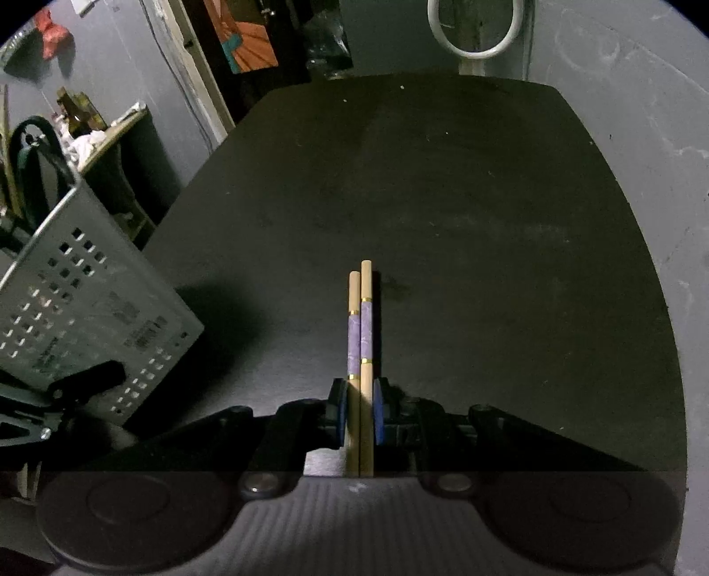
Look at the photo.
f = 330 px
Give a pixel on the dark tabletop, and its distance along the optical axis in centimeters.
443,199, 25.1 cm
